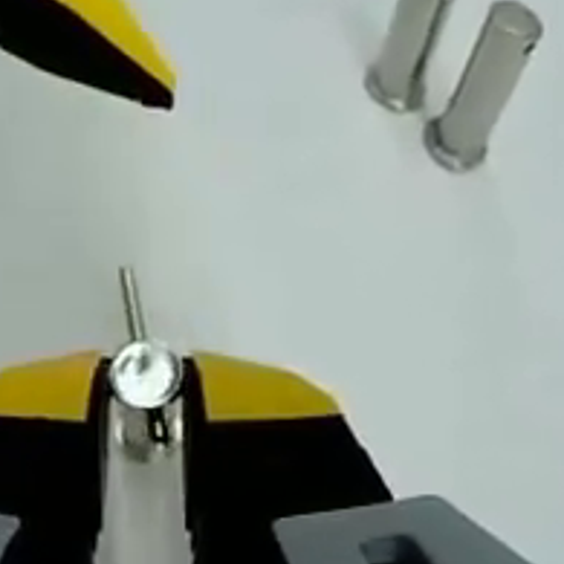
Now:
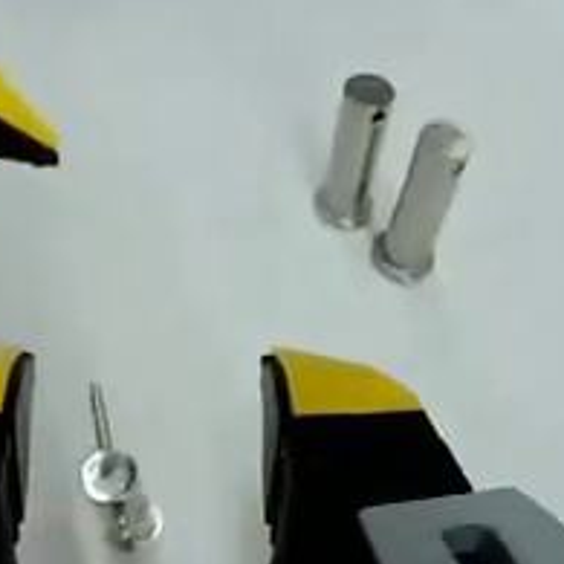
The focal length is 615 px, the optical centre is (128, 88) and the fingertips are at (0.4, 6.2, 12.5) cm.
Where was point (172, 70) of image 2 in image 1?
out of view
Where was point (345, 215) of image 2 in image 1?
[398, 96]
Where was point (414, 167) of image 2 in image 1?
[481, 47]
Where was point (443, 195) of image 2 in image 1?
[511, 76]
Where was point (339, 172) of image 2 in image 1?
[397, 47]
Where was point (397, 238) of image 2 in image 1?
[454, 122]
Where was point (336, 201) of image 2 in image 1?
[390, 80]
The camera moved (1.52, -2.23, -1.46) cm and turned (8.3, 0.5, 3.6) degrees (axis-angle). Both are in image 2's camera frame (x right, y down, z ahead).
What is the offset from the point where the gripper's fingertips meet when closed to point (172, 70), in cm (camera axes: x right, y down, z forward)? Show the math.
In image 1: out of view, so can't triangulate
Depth ≈ 33.1 cm
Right of the camera = (x - centre x) * depth / focal length = (172 - 128) * 33.1 / 615 = 2.4 cm
Down from the camera = (y - centre y) * depth / focal length = (70 - 88) * 33.1 / 615 = -1.0 cm
From the fingertips = (right, down, depth) - fingertips = (2.4, -1.0, 33.1) - (0.4, 6.2, 12.5) = (2.0, -7.2, 20.6) cm
If I closed now, would that point be between the fingertips? no
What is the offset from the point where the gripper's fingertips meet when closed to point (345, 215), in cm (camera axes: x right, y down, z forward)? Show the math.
In image 1: (398, 96)
Lens distortion: too large to triangulate
Depth ≈ 23.4 cm
Right of the camera ≈ 8.8 cm
Down from the camera ≈ 5.1 cm
From the fingertips = (right, down, depth) - fingertips = (8.8, 5.1, 23.4) - (0.4, 6.2, 12.5) = (8.4, -1.1, 10.9) cm
If I closed now, would that point be between the fingertips? no
